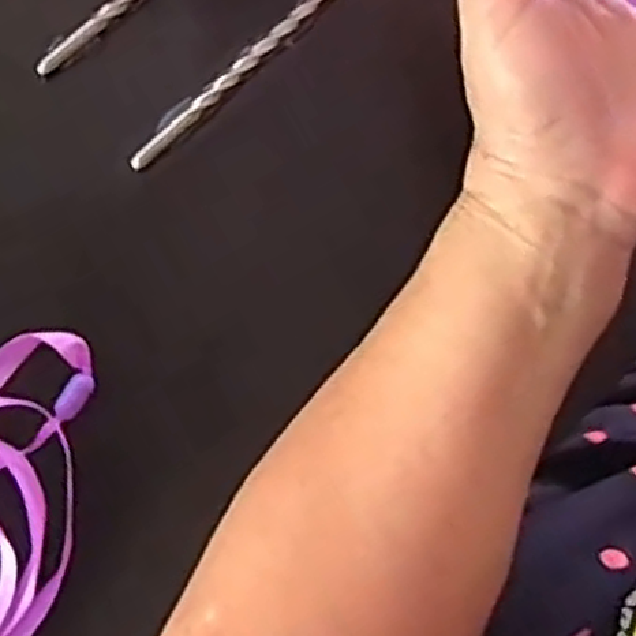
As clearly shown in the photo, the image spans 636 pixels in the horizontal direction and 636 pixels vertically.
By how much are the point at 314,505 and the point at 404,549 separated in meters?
0.027

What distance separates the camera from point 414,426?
0.973 ft

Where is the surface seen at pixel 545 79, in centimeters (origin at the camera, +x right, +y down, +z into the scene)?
(6.9, -7.3, 30.4)

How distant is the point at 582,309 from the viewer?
318mm

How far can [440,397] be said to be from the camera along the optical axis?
0.298m

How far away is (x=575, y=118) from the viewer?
30.6cm

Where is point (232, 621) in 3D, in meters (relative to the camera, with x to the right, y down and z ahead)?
(-0.024, 0.081, 0.277)

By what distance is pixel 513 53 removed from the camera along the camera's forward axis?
0.994 ft

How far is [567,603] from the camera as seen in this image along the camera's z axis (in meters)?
0.366

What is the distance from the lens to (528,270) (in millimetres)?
307

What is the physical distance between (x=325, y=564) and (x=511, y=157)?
13.2 cm

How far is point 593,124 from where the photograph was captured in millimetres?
310

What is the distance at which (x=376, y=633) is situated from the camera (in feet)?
0.913

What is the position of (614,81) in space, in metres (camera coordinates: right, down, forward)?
(0.094, -0.076, 0.320)
